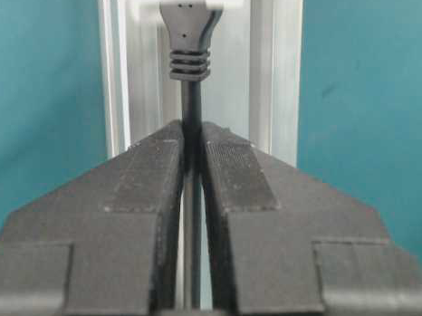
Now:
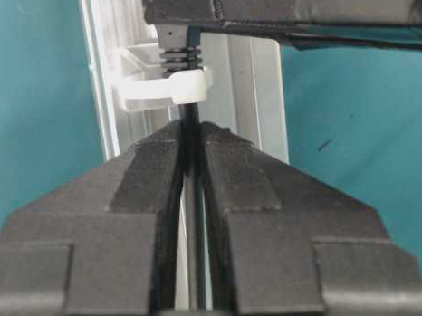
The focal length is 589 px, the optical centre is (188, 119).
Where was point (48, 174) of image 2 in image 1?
[40, 88]
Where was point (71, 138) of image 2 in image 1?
[69, 53]
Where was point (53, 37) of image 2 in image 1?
out of view
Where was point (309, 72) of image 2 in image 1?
[321, 13]
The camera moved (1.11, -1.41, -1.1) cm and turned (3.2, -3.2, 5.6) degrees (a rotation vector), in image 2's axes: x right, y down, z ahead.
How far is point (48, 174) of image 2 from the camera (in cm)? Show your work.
Match in image 1: (40, 88)
Lens distortion: small
Corrected for the turn = (40, 88) rotated by (-3.2, 3.2, -5.6) degrees = (74, 134)
Parallax in y = 134 − 174 = -40 px
Pixels from centre = 134 − 119 = 15 px
Depth = (focal length × move down − pixels from centre × move ahead) / parallax = (589 × (-1.41) − 15 × (-1.1)) / (-40) = (-830.49 − (-16.5)) / (-40) = -813.99 / (-40) = 20.3 cm
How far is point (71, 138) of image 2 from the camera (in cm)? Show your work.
Match in image 1: (69, 53)
Lens distortion: small
Corrected for the turn = (69, 53) rotated by (-3.2, 3.2, -5.6) degrees = (99, 97)
Parallax in y = 97 − 138 = -41 px
Pixels from centre = 97 − 119 = -22 px
Depth = (focal length × move down − pixels from centre × move ahead) / parallax = (589 × (-1.41) − (-22) × (-1.1)) / (-41) = (-830.49 − 24.2) / (-41) = -854.69 / (-41) = 20.8 cm
